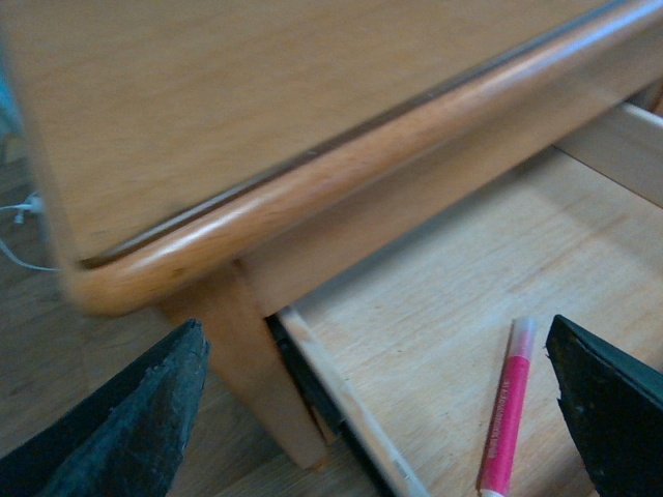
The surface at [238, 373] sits 23.9 cm from the camera.
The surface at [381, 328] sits 33.3 cm from the camera.
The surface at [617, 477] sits 7.8 cm from the camera.
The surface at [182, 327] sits 9.3 cm from the camera.
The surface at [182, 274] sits 14.2 cm from the camera.
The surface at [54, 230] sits 14.9 cm from the camera.
